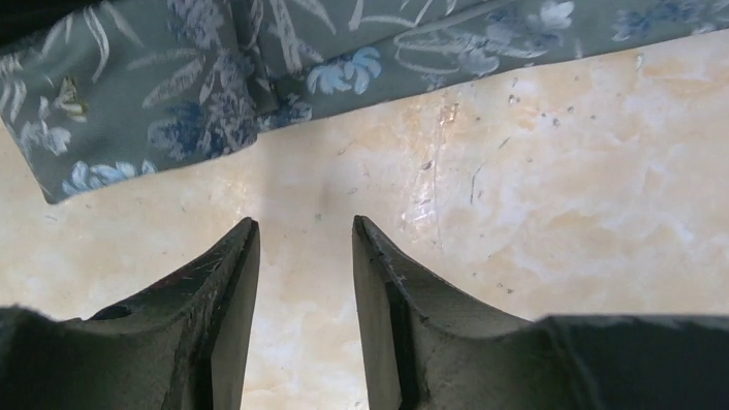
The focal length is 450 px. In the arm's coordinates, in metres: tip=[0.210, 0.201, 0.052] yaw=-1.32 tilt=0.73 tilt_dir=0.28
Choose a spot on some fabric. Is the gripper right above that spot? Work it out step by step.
Fabric: at (403, 4)
Going straight down, the gripper lands at: (309, 199)
Error right in the picture ≈ 0.034 m
Error up in the picture ≈ 0.076 m
Picture right, in the arm's axes = (cos(yaw), sin(yaw)) = (cos(-1.32), sin(-1.32)) = (0.248, -0.969)
Picture up, in the arm's axes = (-sin(yaw), cos(yaw)) = (0.969, 0.248)
Move = error right × picture right + error up × picture up = 0.034 × (0.248, -0.969) + 0.076 × (0.969, 0.248) = (0.082, -0.014) m
Goal = tip + move = (0.210, 0.201) + (0.082, -0.014) = (0.292, 0.187) m
Length of the move = √(0.082² + (-0.014)²) = 0.083 m
Lined up (within 0.02 m)? 0.083 ≥ 0.02, so no
